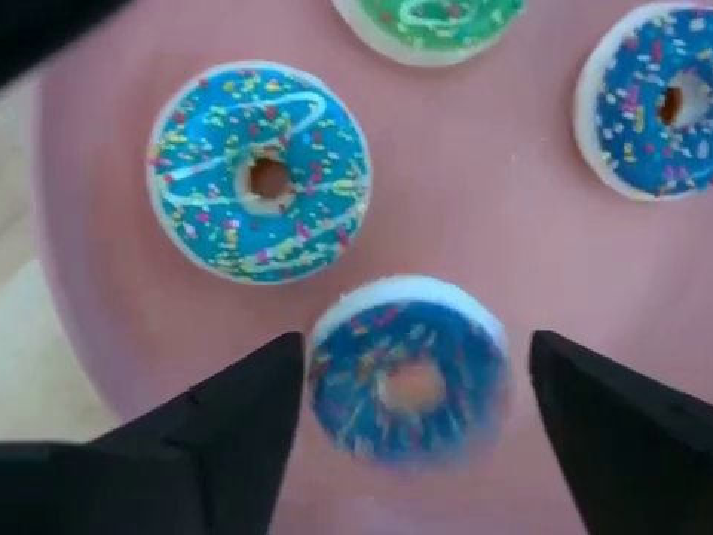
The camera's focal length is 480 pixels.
At what distance from the camera does the surface at 486,290 appear? Reply in plain English. Answer: Depth: 13.6 centimeters.
Taking 20 centimeters as the threshold, is the surface at 275,164 beyond it from the camera? Answer: no
depth of the surface at 367,115
Reply in plain English. Answer: It's roughly 11.8 centimeters from the lens.
Tell me how far into the scene the surface at 271,189 sits, measured from the camera. Reply in plain English. Answer: 10.9 centimeters.
I need to know: is the surface at 137,397 nearer the camera than the surface at 458,289 is? Answer: yes
please estimate depth for the surface at 15,119
Reply in plain English. Answer: The depth is 11.4 centimeters.
